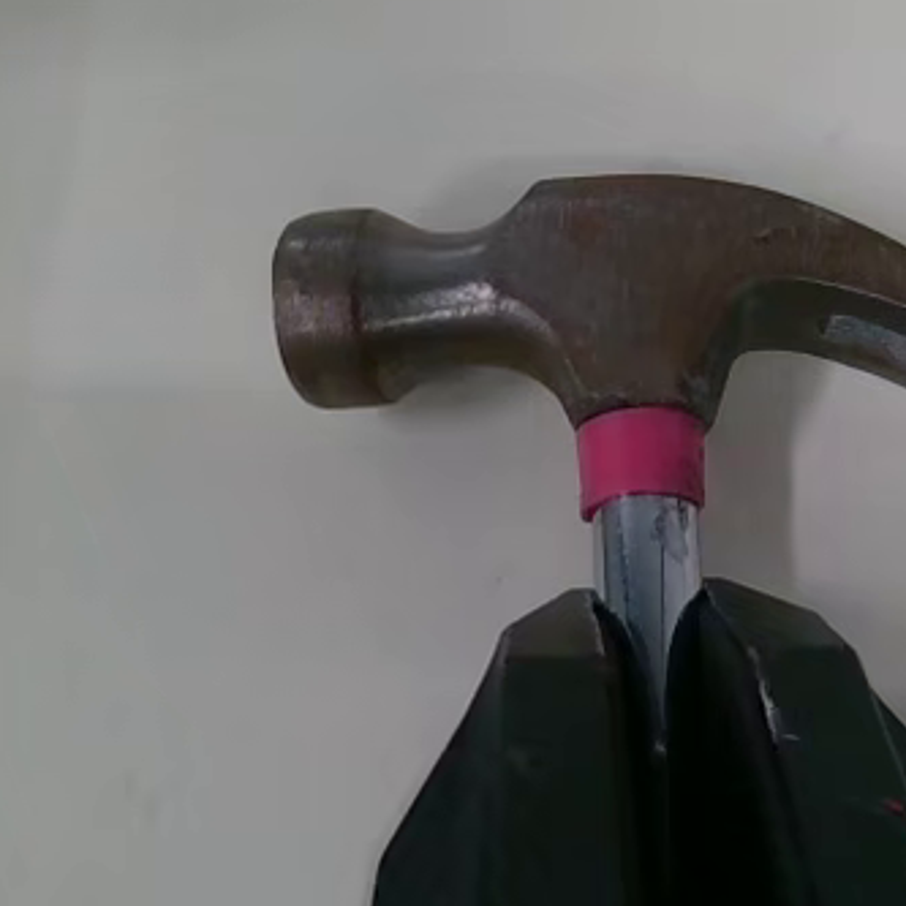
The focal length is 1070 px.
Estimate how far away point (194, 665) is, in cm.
11.1
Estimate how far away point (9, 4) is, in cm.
13.1
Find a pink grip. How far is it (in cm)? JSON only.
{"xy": [640, 450], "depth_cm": 9.8}
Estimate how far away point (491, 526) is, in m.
0.105
